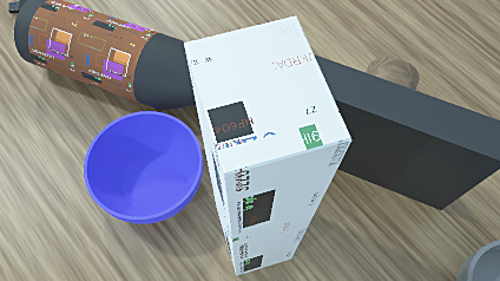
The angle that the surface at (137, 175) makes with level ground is 0 deg.
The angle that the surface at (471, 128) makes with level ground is 0 deg.
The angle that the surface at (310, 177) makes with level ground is 90 deg.
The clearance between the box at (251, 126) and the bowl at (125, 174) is 1.5 centimeters.
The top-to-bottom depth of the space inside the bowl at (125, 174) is 4.0 centimeters.
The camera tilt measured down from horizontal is 63 deg.
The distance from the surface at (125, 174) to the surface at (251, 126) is 25.6 centimeters.
